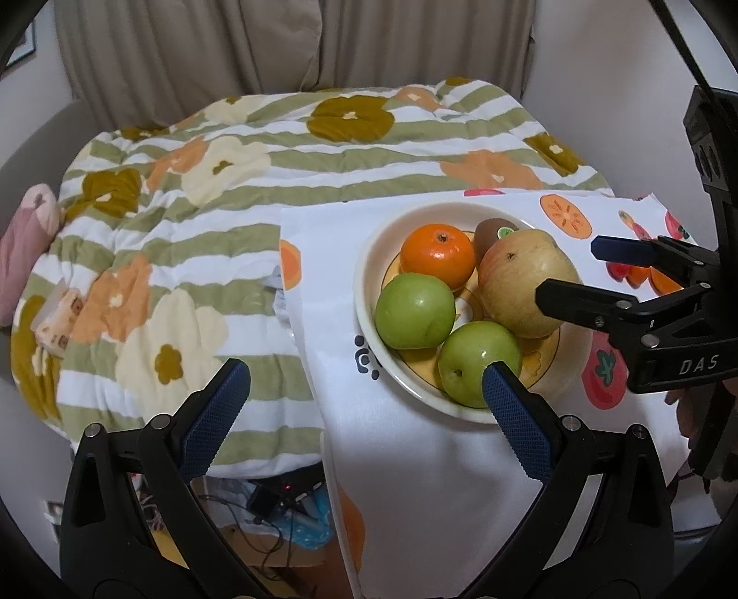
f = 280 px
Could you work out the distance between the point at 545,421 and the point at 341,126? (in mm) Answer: 839 millimetres
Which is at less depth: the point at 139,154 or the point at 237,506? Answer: the point at 237,506
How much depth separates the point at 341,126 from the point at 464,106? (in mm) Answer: 159 millimetres
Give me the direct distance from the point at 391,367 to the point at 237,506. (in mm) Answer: 631 millimetres
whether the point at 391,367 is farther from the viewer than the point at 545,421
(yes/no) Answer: yes
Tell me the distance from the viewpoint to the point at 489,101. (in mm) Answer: 843 millimetres
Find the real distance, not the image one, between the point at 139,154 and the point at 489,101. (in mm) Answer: 1275 millimetres
